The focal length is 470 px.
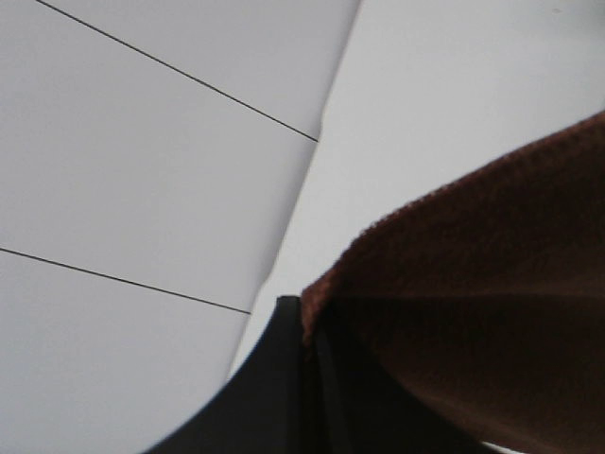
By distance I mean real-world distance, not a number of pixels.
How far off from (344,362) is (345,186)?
752 mm

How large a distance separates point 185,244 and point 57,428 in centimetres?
37.8

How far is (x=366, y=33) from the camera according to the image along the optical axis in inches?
37.25

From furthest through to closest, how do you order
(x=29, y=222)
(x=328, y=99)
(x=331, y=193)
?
1. (x=328, y=99)
2. (x=331, y=193)
3. (x=29, y=222)

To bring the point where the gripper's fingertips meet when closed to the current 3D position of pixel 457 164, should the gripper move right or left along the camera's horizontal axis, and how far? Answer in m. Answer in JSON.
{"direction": "right", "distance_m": 0.210}

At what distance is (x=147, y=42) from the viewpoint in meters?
0.787

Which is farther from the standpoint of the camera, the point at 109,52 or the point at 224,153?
the point at 224,153

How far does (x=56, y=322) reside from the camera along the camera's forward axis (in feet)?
2.583

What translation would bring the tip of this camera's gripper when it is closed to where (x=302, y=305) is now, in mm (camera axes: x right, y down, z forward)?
(0, -9, -13)

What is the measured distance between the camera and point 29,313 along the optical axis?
76.8 centimetres

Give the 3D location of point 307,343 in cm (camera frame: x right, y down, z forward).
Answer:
(0.1, 2.9, 9.8)

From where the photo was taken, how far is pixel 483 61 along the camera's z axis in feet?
2.128

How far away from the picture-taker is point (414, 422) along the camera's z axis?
6.6 centimetres

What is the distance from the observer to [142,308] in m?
0.848

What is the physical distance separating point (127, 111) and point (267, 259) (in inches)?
15.11

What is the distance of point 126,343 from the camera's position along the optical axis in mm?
843

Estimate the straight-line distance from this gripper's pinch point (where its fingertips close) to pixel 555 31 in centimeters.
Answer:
58.9

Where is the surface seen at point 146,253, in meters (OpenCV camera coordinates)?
(-0.276, 0.085, 0.837)

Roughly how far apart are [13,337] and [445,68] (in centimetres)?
80.3

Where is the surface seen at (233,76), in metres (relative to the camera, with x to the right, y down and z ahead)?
(-0.123, -0.240, 0.862)

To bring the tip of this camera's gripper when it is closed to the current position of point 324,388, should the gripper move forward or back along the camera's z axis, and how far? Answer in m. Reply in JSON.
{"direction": "back", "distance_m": 0.044}

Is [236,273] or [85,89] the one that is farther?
[236,273]

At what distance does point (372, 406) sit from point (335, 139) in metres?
0.857

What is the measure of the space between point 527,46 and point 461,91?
3.87 inches

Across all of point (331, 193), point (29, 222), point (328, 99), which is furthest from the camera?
point (328, 99)

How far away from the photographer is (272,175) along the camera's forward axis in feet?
3.036
